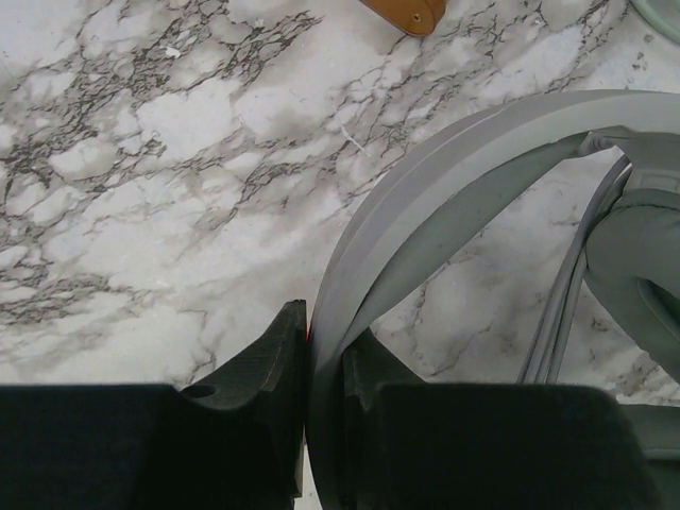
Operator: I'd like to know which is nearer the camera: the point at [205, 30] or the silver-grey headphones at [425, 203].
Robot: The silver-grey headphones at [425, 203]
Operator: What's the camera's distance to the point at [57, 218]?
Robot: About 251 millimeters
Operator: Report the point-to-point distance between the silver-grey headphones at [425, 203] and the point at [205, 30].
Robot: About 223 millimeters
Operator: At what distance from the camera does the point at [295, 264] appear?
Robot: About 259 millimeters
